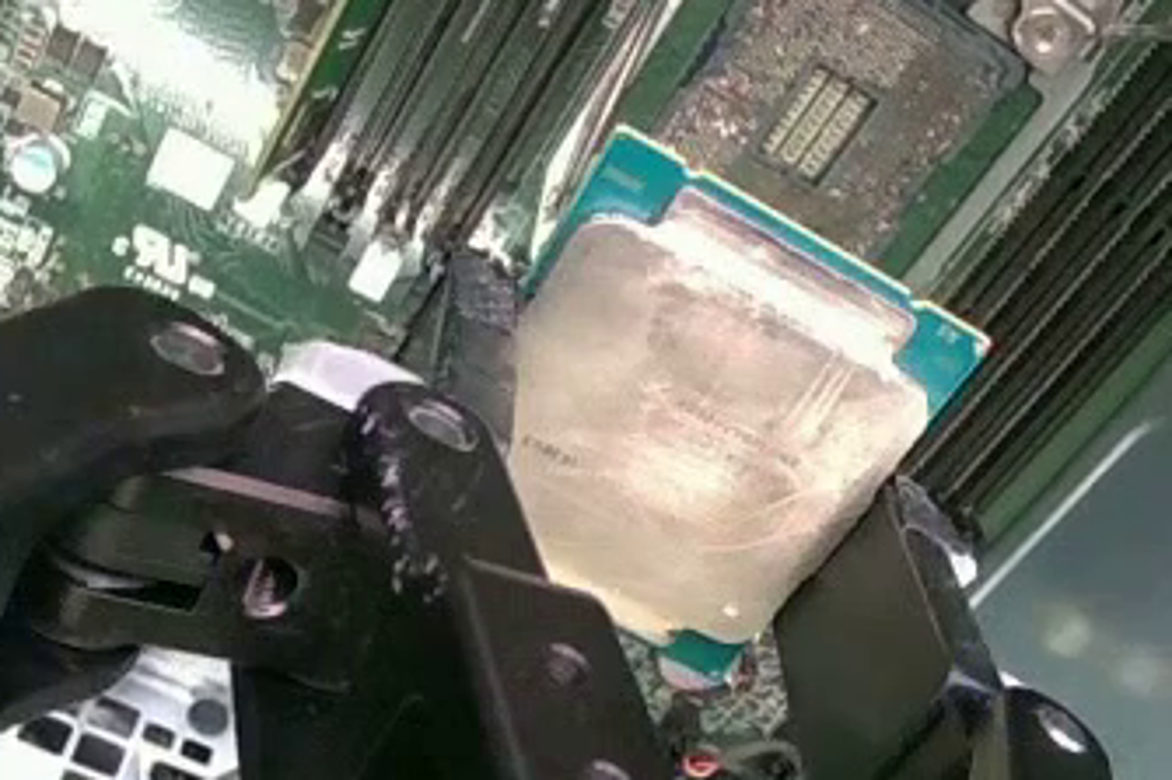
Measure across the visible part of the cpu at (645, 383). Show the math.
Physical size ≈ 4.2 cm
Edges: (522, 308), (860, 514)
Apparent size = √((860 − 522)² + (514 − 308)²) = 396 px
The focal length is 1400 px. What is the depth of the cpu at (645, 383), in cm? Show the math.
Depth = focal length × physical size ÷ apparent size = 1400 × 4.2 ÷ 396 = 14.8 cm
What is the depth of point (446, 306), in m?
0.14
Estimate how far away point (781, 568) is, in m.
0.15
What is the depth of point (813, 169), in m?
0.26
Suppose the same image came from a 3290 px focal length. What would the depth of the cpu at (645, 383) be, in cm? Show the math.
Depth = focal length × physical size ÷ apparent size = 3290 × 4.2 ÷ 396 = 34.9 cm
